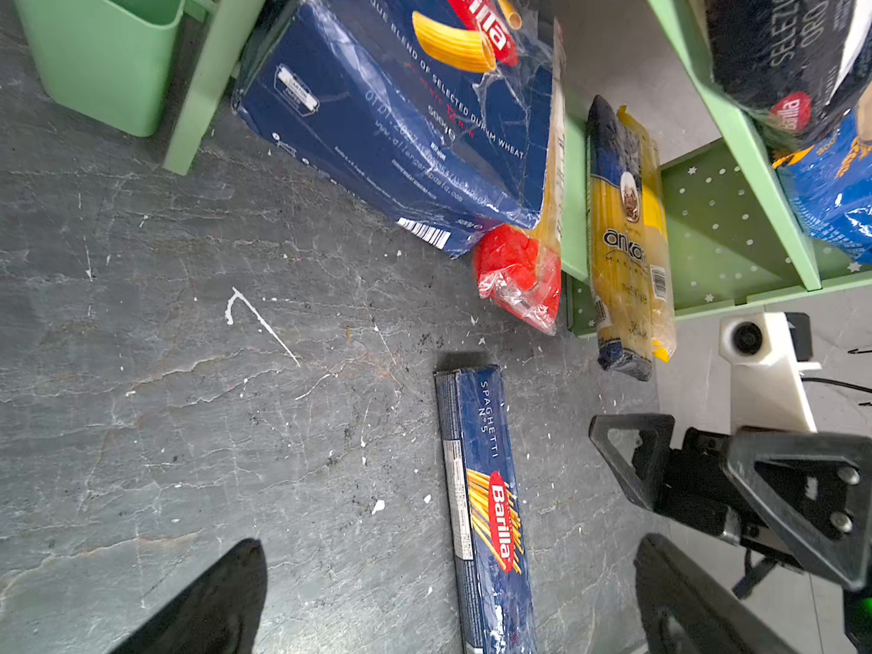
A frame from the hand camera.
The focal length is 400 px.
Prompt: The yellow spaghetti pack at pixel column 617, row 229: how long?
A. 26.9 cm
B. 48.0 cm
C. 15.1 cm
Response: A.

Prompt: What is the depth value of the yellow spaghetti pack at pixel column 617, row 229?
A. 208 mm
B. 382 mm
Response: B.

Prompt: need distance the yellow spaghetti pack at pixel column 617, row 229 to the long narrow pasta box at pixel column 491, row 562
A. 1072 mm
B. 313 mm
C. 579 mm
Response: B.

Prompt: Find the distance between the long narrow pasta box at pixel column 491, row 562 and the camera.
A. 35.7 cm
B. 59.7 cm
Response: A.

